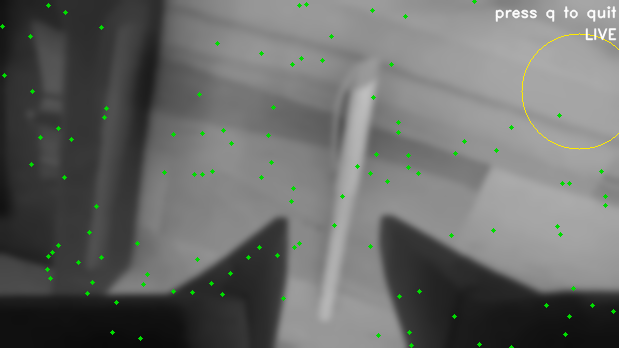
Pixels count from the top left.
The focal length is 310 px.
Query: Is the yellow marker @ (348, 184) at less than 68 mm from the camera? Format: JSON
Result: {"value": false}
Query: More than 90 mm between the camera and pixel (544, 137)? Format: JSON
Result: {"value": true}
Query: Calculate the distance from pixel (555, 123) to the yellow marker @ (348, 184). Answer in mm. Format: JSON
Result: {"value_mm": 106}
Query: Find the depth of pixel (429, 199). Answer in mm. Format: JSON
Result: {"value_mm": 164}
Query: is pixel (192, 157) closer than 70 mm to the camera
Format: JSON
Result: {"value": false}
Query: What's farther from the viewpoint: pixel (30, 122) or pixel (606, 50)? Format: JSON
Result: {"value": "pixel (30, 122)"}
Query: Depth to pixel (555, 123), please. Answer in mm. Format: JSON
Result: {"value_mm": 152}
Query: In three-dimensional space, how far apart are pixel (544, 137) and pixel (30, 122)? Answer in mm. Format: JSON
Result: {"value_mm": 268}
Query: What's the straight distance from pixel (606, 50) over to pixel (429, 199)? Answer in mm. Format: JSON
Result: {"value_mm": 102}
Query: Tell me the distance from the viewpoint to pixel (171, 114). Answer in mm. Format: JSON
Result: {"value_mm": 159}
